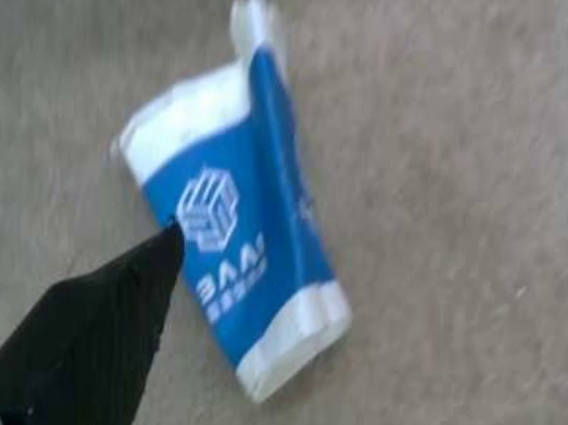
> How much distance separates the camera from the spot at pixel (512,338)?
Close to 9.8 in.
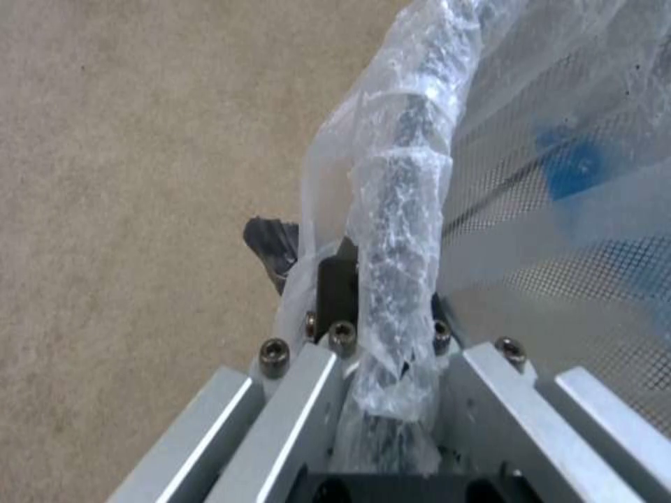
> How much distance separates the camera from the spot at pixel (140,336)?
Close to 16.4 in.
